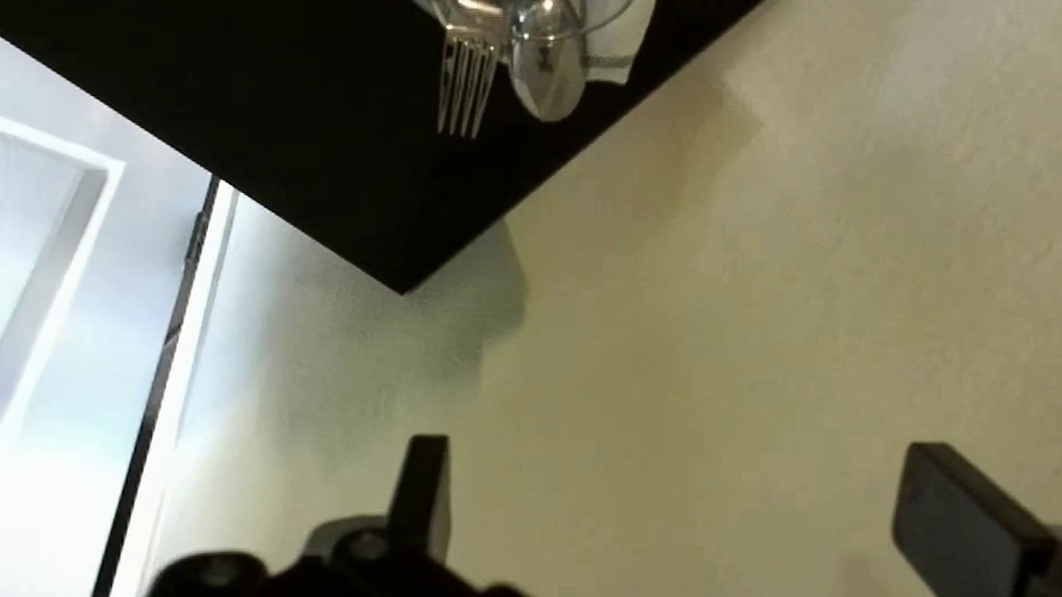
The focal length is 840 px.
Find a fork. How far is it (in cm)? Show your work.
Location: (475, 31)
Edges: (444, 47), (501, 51)
Apparent span = √((501 − 444)² + (51 − 47)²) = 57 px
Actual span ≈ 2.5 cm
Depth = focal length × actual span / apparent span = 840 × 2.5 / 57 = 36.8 cm
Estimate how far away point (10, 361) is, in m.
0.917
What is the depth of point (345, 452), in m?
0.613
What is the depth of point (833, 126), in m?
0.402
